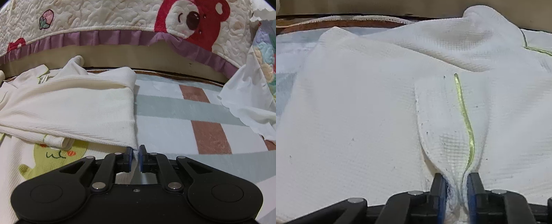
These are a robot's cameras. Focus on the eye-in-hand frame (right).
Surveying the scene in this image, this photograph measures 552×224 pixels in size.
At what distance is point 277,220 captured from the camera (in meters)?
0.137

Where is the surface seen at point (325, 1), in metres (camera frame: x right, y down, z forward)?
(-0.136, -0.165, 0.374)

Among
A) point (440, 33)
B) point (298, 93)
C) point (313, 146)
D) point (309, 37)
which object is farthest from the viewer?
point (309, 37)

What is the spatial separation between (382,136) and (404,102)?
0.117 feet

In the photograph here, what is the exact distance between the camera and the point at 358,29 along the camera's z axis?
346 mm

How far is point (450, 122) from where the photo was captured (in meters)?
0.179

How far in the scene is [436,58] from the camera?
0.257m

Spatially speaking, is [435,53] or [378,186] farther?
[435,53]

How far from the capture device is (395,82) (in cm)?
22.7

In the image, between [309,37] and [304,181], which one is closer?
[304,181]

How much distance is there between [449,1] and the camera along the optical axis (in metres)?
0.351

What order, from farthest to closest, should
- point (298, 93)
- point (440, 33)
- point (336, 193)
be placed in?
point (440, 33)
point (298, 93)
point (336, 193)

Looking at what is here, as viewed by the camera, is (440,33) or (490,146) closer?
(490,146)

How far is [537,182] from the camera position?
5.92 inches

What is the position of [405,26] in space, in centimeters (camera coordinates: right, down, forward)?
(-1.0, -9.2, 28.9)

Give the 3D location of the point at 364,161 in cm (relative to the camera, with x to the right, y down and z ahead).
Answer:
(-3.1, 3.0, 16.9)

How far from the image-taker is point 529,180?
0.152 meters

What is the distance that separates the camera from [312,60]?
9.91 inches

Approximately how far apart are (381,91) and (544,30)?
0.881 ft

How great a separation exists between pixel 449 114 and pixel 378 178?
0.065 metres

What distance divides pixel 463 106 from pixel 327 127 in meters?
0.100

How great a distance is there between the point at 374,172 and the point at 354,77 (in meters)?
0.100

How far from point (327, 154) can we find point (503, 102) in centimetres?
13.6
